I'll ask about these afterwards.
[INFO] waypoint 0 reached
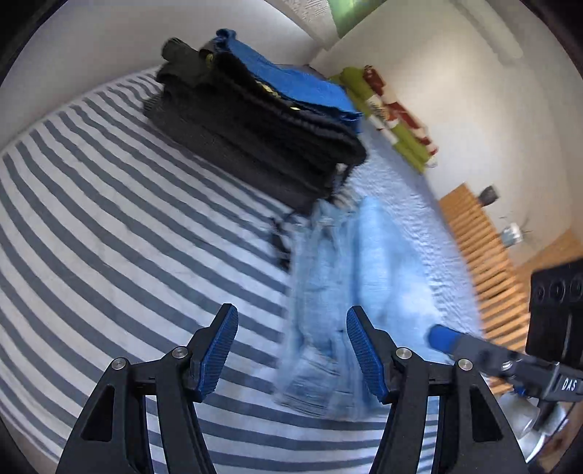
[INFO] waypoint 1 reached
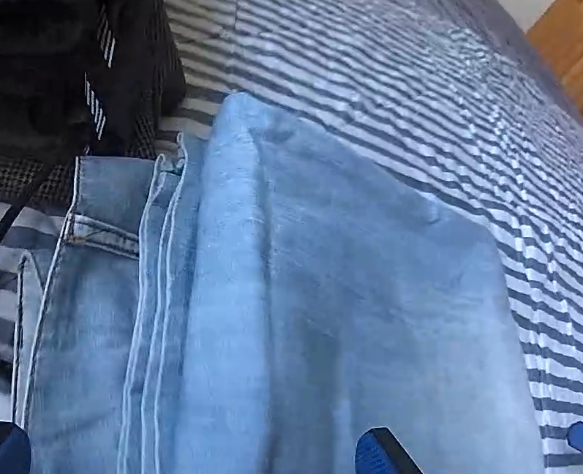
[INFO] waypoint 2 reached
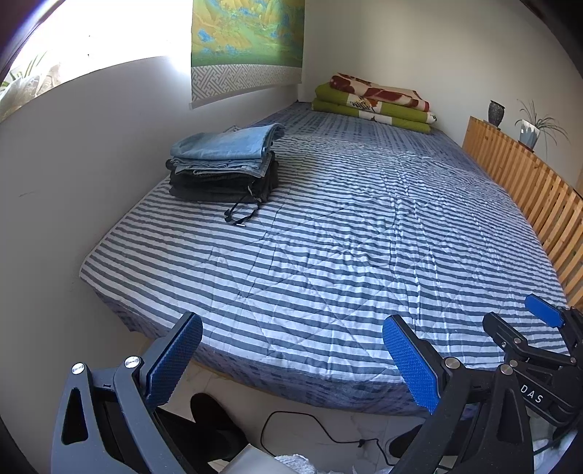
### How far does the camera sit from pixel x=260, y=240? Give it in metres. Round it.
From the viewpoint of this photo, pixel x=260, y=240 is 0.43 m away.

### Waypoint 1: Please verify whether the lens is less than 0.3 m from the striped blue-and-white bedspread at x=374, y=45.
No.

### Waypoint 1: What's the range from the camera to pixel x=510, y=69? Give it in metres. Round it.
Measured from the camera, pixel x=510, y=69 is 0.69 m away.

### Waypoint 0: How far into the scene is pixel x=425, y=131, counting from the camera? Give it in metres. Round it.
Pixel x=425, y=131 sits 1.20 m from the camera.

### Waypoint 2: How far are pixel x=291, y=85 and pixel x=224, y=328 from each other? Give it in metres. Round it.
Measured in 3D, the distance from pixel x=291, y=85 to pixel x=224, y=328 is 1.92 m.

